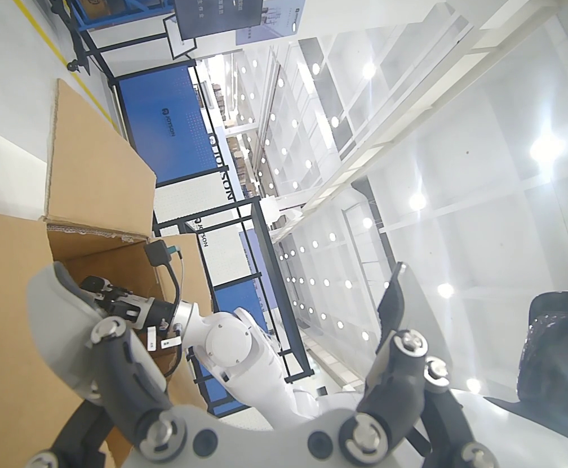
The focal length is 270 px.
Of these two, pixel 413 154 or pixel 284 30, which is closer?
pixel 284 30

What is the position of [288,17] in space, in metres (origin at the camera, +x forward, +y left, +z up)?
(3.202, -0.057, 2.509)

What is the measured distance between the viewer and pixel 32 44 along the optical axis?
165.8 centimetres

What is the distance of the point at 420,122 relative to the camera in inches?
199.31

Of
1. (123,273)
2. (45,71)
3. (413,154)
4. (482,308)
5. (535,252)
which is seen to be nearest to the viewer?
(123,273)

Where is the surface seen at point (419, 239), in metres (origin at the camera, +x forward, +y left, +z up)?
(4.952, -2.414, -0.104)

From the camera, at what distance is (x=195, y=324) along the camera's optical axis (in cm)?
39.8

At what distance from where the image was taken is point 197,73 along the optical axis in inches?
138.21

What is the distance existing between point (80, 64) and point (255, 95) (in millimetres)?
3743

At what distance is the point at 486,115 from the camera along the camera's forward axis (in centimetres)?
424.8

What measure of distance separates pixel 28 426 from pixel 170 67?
13.812 ft

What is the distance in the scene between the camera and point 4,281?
0.14 meters

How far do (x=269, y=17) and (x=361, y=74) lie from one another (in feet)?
8.20

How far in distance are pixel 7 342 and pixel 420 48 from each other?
5.89 metres

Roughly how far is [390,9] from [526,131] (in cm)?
244.1

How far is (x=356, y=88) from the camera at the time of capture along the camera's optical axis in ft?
16.66

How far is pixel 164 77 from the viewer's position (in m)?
3.41

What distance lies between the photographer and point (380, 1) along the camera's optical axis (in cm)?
329.6

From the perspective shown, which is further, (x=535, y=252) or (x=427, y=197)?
(x=427, y=197)

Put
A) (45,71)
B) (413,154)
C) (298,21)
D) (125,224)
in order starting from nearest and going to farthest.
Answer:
1. (125,224)
2. (45,71)
3. (298,21)
4. (413,154)

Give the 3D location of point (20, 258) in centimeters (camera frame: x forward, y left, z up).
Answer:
(15.5, 17.0, -1.5)

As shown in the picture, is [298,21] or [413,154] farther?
[413,154]

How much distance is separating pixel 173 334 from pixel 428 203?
5.32m
